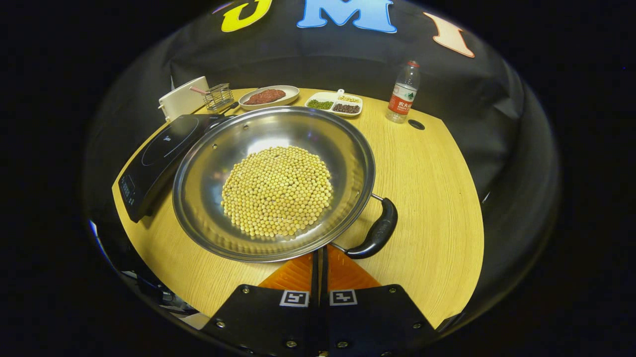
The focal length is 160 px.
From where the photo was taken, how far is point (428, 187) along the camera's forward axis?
24.0cm

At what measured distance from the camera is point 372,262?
166 millimetres

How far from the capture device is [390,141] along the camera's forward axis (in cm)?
32.0

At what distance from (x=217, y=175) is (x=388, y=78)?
58.9 cm

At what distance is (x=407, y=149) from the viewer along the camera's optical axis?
0.305m

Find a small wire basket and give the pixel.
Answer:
(218, 96)

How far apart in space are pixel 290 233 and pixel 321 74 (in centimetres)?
59.9

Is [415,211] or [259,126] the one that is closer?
[415,211]

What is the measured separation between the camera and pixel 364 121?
373 millimetres

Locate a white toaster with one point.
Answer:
[183, 99]

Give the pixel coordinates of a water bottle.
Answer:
(403, 93)

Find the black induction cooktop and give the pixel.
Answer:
(159, 153)

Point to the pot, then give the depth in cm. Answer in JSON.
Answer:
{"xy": [273, 181], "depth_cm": 21.7}

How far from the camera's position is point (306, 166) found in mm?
233

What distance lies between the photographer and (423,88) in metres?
0.368

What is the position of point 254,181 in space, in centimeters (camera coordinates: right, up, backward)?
(-9.3, 0.2, -21.6)

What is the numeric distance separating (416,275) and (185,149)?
18.55 inches

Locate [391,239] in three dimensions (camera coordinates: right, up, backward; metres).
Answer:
(0.095, -0.085, -0.184)

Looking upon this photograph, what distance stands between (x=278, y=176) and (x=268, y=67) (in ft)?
1.969

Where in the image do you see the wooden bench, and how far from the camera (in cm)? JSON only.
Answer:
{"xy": [427, 198], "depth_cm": 22.6}

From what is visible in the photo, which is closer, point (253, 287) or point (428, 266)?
point (253, 287)

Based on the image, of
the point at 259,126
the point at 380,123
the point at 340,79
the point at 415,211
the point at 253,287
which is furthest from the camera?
the point at 340,79

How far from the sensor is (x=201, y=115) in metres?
0.322
